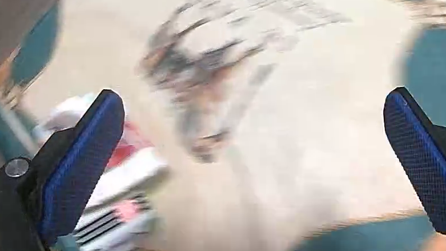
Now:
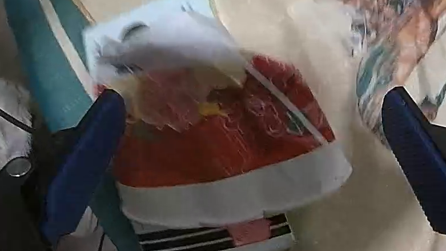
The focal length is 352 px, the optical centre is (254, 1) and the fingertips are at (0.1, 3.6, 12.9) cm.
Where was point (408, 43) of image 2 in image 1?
[205, 103]
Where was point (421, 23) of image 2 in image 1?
[213, 91]
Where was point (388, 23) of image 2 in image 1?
[192, 95]
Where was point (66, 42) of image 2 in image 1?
[25, 136]
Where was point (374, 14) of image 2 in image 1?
[184, 92]
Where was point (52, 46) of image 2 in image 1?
[16, 142]
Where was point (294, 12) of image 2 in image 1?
[140, 99]
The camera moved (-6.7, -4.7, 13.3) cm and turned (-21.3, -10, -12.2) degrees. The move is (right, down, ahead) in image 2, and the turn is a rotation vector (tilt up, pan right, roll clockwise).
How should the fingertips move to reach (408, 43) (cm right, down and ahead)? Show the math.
Match in image 1: (205, 103)
Lens distortion: too large to triangulate
Estimated depth ≈ 15.2 cm
Right of the camera ≈ 7.2 cm
Down from the camera ≈ 2.0 cm
Offset = (right, down, depth) - fingertips = (7.2, 2.0, 15.2) - (0.1, 3.6, 12.9) = (7.1, -1.6, 2.3) cm
Is that point where the fingertips would close? no
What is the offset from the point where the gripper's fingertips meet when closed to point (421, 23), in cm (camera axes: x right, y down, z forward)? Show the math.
Match in image 1: (213, 91)
Lens distortion: too large to triangulate
Estimated depth ≈ 15.4 cm
Right of the camera ≈ 8.0 cm
Down from the camera ≈ 1.0 cm
Offset = (right, down, depth) - fingertips = (8.0, 1.0, 15.4) - (0.1, 3.6, 12.9) = (7.9, -2.6, 2.5) cm
Is that point where the fingertips would close? no
